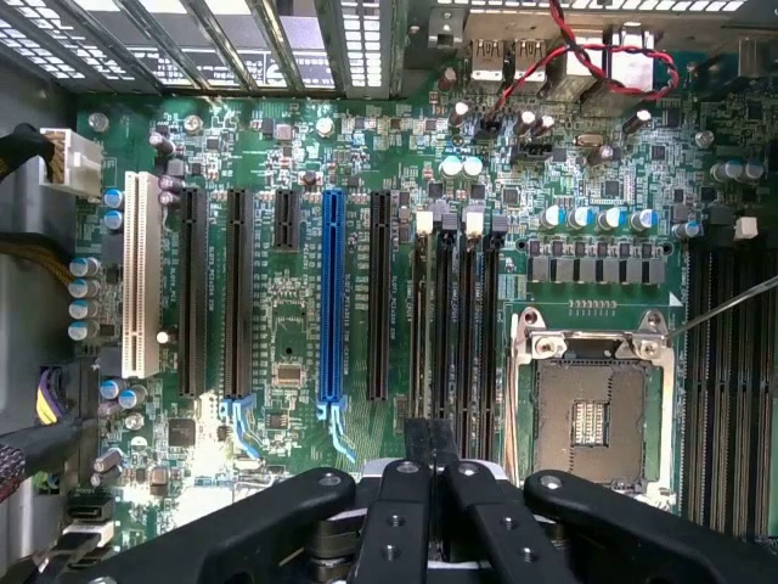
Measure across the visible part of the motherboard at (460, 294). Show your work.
True size: about 27.6 cm
Edges: (89, 316), (715, 280)
Apparent size = sqrt((715 - 89)^2 + (316 - 280)^2) = 627 px
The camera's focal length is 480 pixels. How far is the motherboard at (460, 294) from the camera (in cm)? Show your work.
Depth = focal length * true size / apparent size = 480 * 27.6 / 627 = 21.1 cm
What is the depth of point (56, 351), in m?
0.20
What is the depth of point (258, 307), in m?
0.21
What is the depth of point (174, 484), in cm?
20.9
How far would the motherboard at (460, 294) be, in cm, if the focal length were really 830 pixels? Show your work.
Depth = focal length * true size / apparent size = 830 * 27.6 / 627 = 36.5 cm
